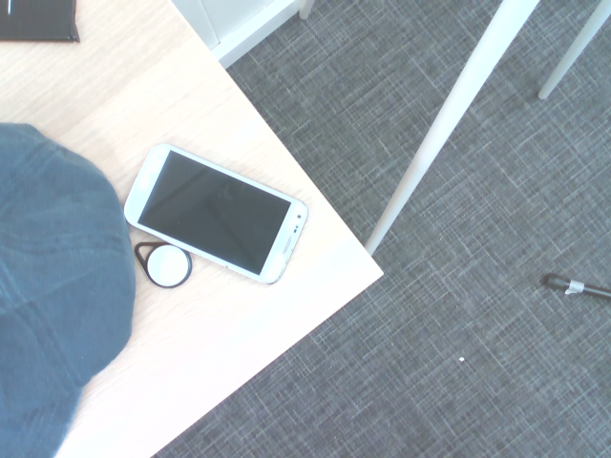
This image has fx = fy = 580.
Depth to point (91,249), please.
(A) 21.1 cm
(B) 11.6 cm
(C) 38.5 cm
(C)
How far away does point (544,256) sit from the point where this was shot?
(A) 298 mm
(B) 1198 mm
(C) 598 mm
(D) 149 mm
(B)
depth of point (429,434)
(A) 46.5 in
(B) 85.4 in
(A)
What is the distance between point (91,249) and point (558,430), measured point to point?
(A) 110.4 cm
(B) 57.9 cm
(A)
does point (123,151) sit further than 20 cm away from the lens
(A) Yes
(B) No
(A)
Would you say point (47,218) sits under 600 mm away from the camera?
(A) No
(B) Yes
(B)
